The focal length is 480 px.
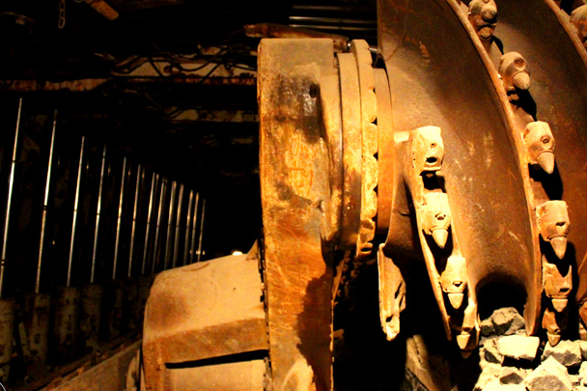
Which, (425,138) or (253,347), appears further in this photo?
(253,347)

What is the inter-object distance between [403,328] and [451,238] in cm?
125

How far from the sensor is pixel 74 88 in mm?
4246

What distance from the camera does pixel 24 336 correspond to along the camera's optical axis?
12.8 feet

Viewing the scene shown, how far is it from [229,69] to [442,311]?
3.41 metres

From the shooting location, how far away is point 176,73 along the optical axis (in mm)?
4223

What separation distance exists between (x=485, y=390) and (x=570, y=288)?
46 cm

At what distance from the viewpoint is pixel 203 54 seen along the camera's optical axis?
4185mm

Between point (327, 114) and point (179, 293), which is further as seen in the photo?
point (179, 293)

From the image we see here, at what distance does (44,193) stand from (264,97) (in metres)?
3.63

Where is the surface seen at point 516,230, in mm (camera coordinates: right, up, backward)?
(620, -97, -1319)

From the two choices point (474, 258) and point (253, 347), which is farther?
point (253, 347)

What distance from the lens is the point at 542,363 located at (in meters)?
1.43

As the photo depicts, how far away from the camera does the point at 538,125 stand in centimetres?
122

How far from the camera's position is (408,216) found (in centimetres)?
150

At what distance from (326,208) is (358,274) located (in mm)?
1326

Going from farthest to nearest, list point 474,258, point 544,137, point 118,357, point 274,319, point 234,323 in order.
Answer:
1. point 118,357
2. point 234,323
3. point 274,319
4. point 474,258
5. point 544,137

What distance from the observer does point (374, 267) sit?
9.95ft

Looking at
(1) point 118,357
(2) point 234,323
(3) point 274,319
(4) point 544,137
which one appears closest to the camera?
(4) point 544,137

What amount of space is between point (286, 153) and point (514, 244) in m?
0.73

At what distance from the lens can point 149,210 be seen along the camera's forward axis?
280 inches

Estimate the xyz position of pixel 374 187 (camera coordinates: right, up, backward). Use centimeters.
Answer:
(24, 2, -142)

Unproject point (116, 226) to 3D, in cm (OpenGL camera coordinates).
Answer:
(-210, -37, -588)
